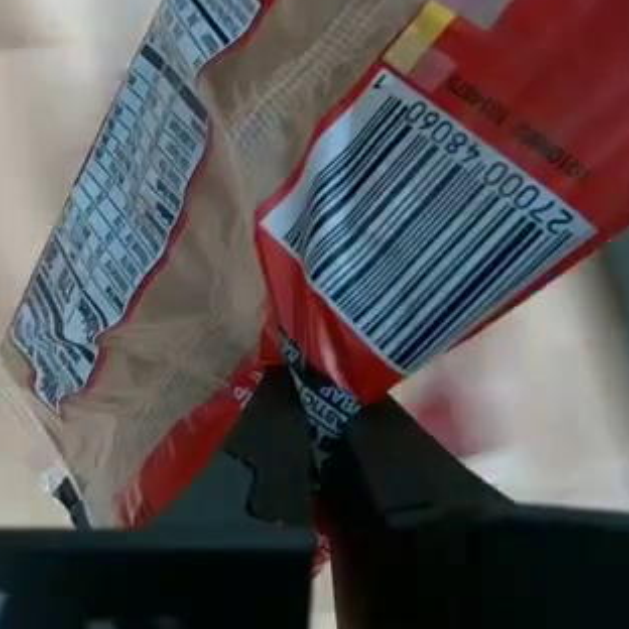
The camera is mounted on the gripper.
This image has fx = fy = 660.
<question>If you stood in front of the camera looking at it, would the barcode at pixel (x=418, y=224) be on your right?</question>
<answer>no</answer>
<question>In a horizontally flipped print of this photo, which half, right or left, should you tell a friend to check for the part of the popcorn bag at pixel (x=428, y=93)?</question>
<answer>left</answer>
<question>If the popcorn bag at pixel (x=428, y=93) were nudged toward the picture's centre line, which way would it travel, right or left?</question>
<answer>left</answer>
